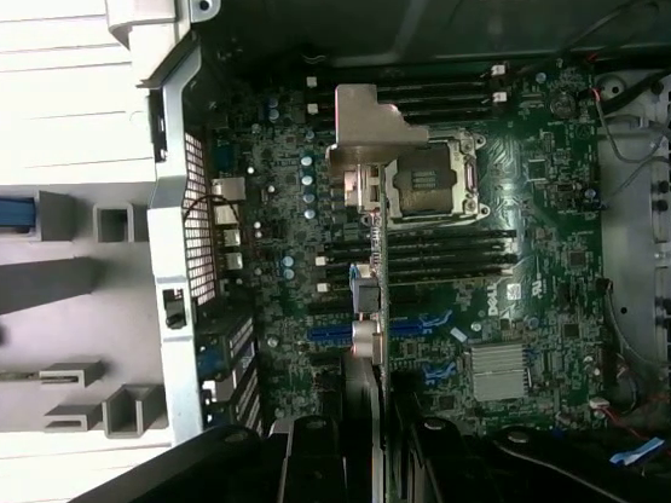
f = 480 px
I'd like the distance from the camera to the socket at pixel column 433, row 180. A rough figure will do.
Answer: About 37 cm.
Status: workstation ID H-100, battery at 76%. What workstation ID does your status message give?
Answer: H-100
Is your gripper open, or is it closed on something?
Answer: Closed on something
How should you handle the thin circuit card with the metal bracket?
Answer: Hold it gently by its edges and keep it upright so that it doesn't flex or knock against other components.
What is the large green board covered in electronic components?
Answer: A computer motherboard
Looking at this photo, what's the depth of the spot at pixel column 481, row 121? A rough figure will do.
Answer: About 38 cm.
